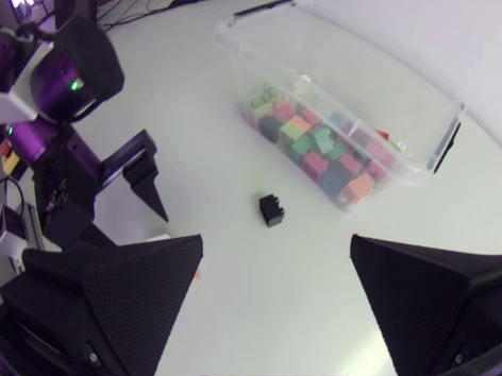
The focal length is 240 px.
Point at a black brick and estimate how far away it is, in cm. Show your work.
Location: (271, 208)
Opposite edges: (264, 196), (278, 223)
Apparent span = √((278 − 264)² + (223 − 196)²) = 30 px
Real span ≈ 3.7 cm
Distance from the camera = focal length × real span ÷ apparent span = 240 × 3.7 ÷ 30 = 29.6 cm
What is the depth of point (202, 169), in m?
0.353
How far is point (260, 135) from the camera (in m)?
0.385
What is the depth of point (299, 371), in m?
0.231
